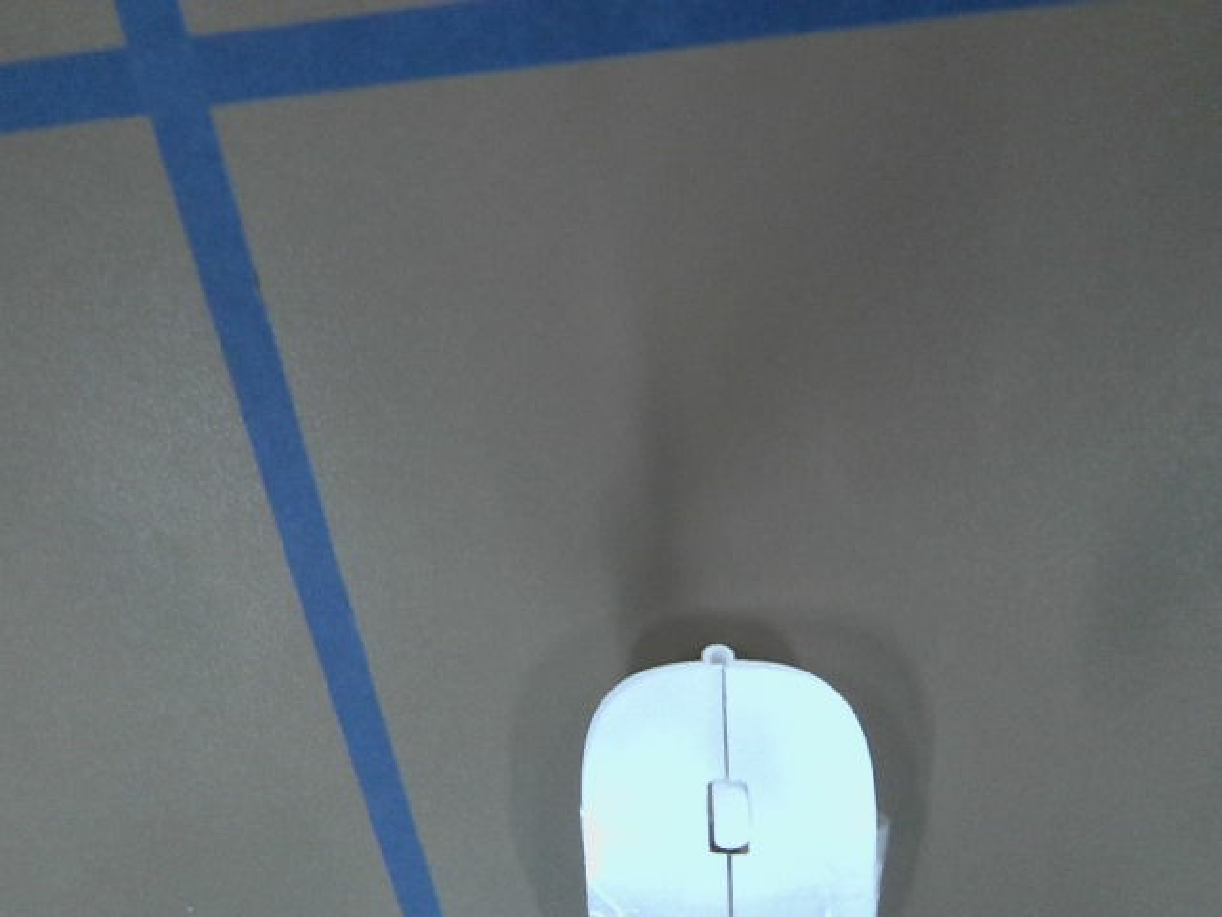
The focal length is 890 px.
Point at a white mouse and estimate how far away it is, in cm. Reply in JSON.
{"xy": [728, 774], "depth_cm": 17.0}
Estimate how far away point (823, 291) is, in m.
0.15
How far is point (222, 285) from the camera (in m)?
0.15
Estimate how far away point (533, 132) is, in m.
0.14
